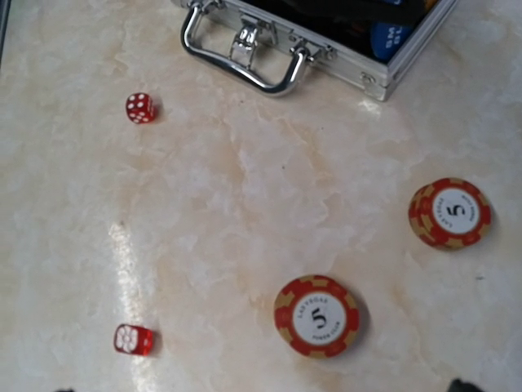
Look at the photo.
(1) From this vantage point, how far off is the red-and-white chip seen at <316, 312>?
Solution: 20.4 cm
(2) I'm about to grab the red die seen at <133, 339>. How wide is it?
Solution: 2.1 cm
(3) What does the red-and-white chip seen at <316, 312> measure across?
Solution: 4.4 cm
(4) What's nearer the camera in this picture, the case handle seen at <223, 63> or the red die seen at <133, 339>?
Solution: the red die
